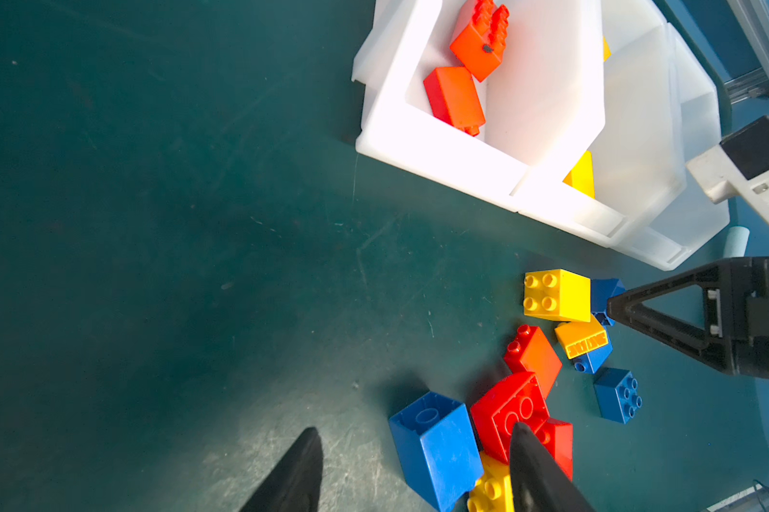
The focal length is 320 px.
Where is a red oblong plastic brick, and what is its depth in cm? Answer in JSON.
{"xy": [531, 354], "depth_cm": 22.7}
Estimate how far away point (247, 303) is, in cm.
14.7
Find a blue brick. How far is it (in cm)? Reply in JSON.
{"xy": [589, 362], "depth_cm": 26.5}
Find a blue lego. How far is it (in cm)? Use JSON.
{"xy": [431, 428], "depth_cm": 15.9}
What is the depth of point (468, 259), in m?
0.22
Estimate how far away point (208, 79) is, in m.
0.15
